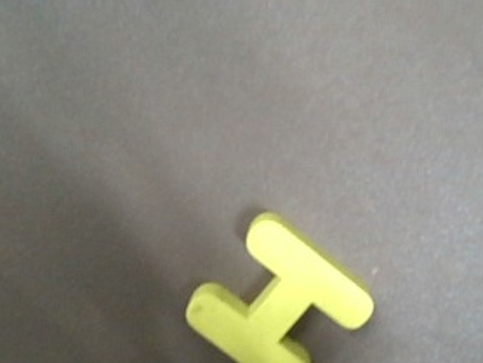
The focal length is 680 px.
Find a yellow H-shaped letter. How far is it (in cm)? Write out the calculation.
Pixel: (249, 334)
Opposite edges: (237, 360), (322, 254)
Size in the image = √((322 - 237)² + (360 - 254)²) = 136 px
True size ≈ 2.9 cm
Depth = focal length · true size / size in the image = 680 · 2.9 / 136 = 14.5 cm
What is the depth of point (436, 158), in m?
0.146
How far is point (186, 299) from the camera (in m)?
0.150
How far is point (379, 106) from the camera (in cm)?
14.3
